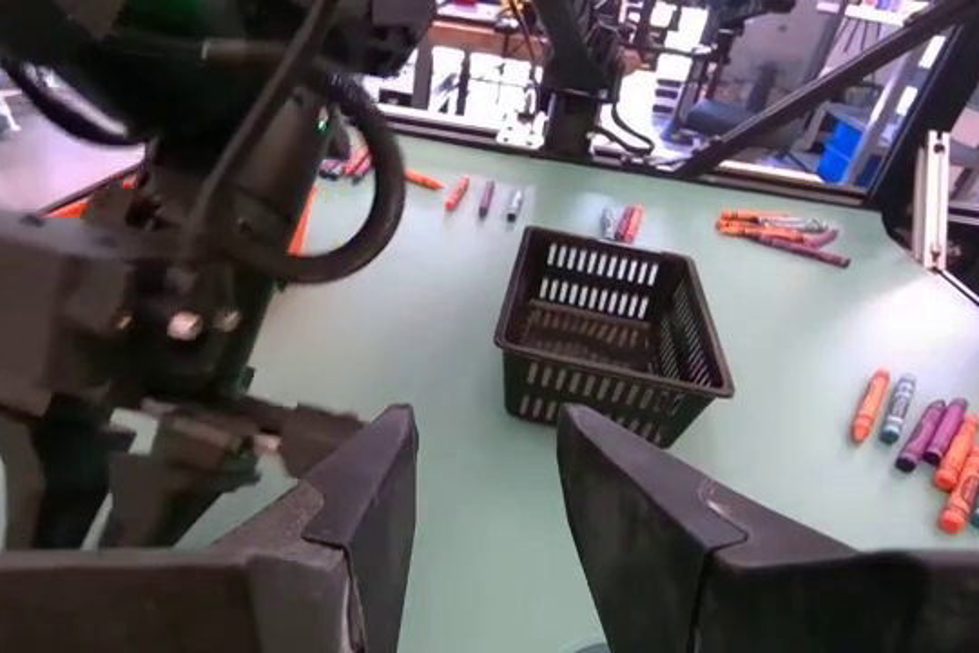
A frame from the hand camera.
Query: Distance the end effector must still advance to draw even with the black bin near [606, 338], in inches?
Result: 11.8 in.
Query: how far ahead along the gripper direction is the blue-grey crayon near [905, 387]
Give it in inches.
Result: 10.9 in.
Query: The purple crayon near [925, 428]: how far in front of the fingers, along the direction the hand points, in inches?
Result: 9.0 in.
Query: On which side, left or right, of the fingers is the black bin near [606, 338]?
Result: Right.
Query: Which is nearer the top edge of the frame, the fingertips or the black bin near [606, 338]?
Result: The black bin near [606, 338].
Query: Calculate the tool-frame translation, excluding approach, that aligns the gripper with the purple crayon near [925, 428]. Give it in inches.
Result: 11.8 in to the right, 5.1 in down.
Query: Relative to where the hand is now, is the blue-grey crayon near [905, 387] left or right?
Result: Right.
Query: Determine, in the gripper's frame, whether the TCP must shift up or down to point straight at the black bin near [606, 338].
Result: Down.
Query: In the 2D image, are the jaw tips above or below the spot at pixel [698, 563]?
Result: Above.
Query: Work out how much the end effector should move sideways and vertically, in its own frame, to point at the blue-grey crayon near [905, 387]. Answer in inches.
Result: 12.7 in to the right, 4.8 in down.
